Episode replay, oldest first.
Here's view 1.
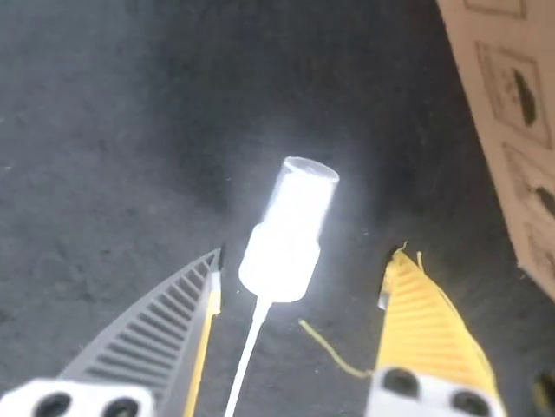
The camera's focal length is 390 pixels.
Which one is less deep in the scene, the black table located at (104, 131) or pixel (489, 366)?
black table located at (104, 131)

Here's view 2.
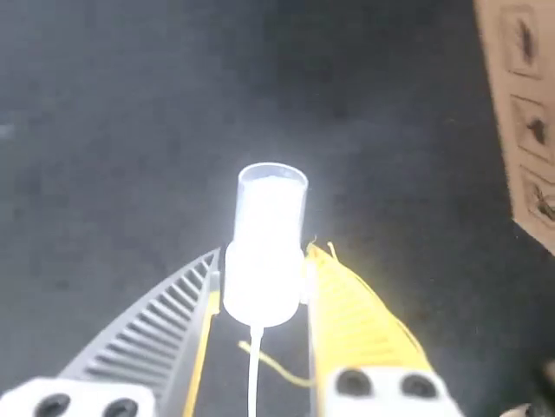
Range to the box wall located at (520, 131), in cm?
15.7

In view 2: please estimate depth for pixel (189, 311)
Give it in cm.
10.0

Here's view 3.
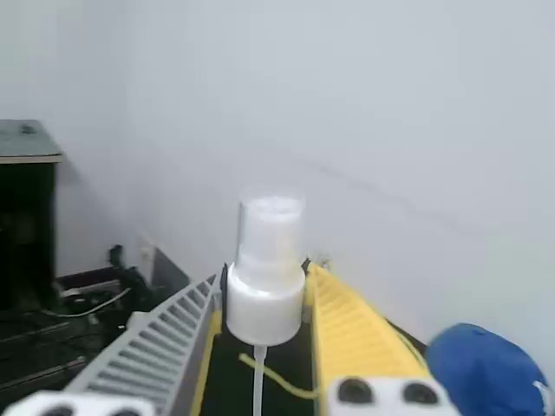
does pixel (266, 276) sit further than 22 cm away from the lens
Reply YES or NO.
NO

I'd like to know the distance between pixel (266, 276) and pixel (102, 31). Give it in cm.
184.0

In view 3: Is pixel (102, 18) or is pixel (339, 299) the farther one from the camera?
pixel (102, 18)

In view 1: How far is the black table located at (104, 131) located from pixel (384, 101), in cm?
7.9

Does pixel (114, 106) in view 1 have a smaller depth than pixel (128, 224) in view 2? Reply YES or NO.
YES

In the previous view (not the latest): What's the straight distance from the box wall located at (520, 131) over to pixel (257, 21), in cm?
11.3

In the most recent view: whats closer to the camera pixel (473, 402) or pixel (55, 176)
pixel (473, 402)

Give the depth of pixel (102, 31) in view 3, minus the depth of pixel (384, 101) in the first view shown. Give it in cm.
154.9

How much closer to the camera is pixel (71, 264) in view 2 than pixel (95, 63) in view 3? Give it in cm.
150.0

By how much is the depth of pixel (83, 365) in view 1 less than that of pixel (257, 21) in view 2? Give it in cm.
7.2

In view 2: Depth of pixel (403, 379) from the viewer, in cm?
7.5

